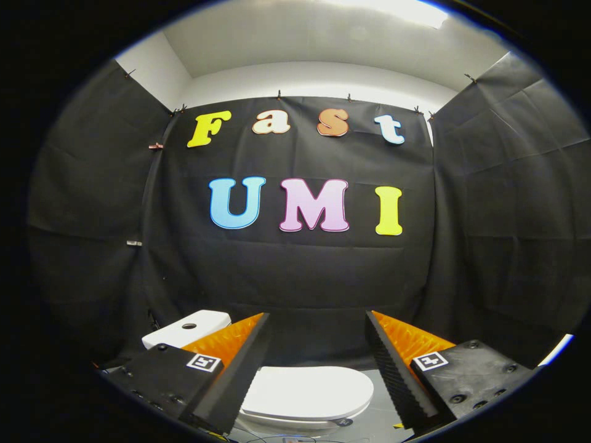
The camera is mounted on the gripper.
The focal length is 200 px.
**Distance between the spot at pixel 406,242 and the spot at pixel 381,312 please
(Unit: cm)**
46.9 centimeters

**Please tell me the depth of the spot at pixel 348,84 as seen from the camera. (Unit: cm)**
142.9 centimeters

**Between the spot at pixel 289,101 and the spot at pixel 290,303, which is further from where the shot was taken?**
the spot at pixel 289,101

